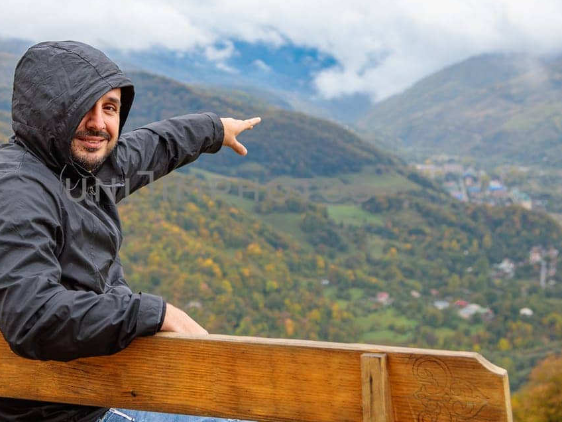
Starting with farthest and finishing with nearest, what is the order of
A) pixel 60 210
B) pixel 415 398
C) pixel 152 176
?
1. pixel 152 176
2. pixel 60 210
3. pixel 415 398

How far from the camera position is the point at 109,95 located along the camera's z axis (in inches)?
104

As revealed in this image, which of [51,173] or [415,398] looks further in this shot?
[51,173]

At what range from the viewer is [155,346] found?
1.98 meters

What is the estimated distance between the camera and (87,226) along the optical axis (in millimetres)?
2363

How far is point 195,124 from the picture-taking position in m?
3.60

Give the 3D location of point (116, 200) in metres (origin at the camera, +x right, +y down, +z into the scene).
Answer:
(-0.61, -0.04, 2.85)

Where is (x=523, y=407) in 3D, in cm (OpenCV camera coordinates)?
(1342, 1090, 4490)

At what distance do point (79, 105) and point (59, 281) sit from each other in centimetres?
61

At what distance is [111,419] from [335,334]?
78772 mm

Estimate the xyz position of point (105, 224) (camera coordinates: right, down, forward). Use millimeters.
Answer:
(-572, 44, 2489)

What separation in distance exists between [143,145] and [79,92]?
2.63 ft

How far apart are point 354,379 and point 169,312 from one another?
0.54 m

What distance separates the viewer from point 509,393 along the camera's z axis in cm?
165

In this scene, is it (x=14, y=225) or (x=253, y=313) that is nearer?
(x=14, y=225)

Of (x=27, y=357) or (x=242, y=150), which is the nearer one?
(x=27, y=357)

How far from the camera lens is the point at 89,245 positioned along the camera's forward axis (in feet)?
7.84

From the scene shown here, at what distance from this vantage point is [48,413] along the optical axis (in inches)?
93.0

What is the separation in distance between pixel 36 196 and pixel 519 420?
148 ft

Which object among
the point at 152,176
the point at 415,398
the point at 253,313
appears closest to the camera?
the point at 415,398

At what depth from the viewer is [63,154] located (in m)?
2.46

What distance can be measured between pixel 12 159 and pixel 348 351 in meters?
1.19

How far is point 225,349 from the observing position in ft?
6.22
